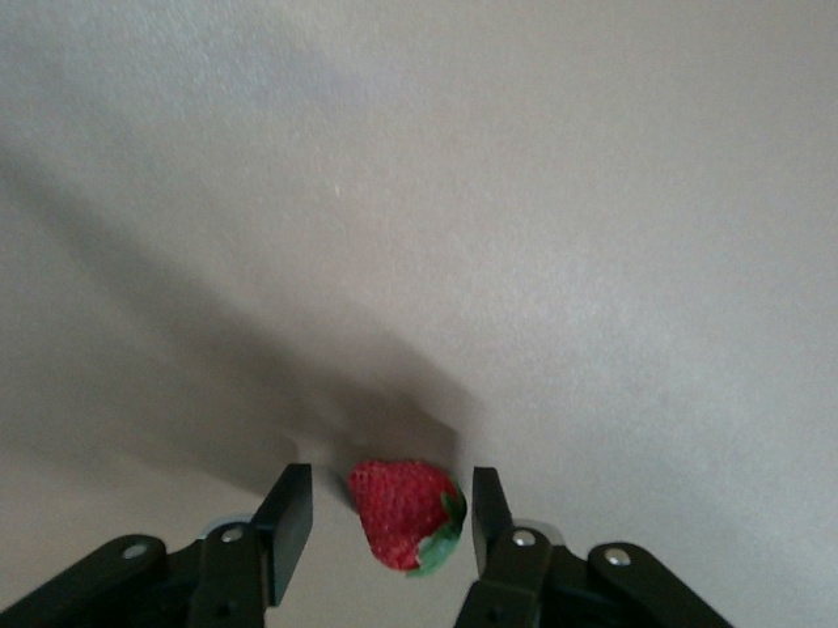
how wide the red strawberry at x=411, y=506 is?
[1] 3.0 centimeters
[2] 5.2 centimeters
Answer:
1
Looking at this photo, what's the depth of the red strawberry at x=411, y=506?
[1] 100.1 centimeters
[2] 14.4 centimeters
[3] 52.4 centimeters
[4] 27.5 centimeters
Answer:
2
